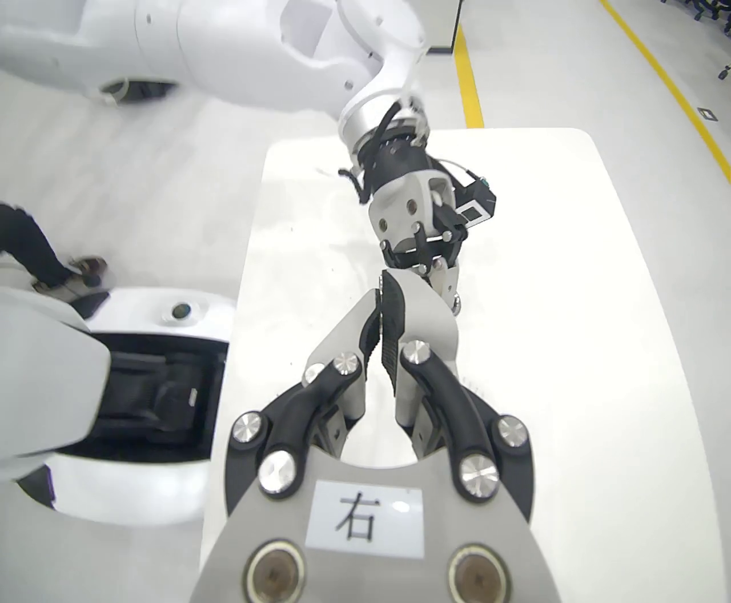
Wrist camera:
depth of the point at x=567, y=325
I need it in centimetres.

34.3 centimetres

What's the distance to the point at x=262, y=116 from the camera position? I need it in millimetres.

1704 millimetres

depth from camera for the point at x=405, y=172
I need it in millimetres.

216 millimetres

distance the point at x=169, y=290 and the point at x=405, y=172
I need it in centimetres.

91.3 centimetres

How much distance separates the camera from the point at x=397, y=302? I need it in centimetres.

10.0 centimetres

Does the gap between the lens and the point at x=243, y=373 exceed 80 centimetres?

No

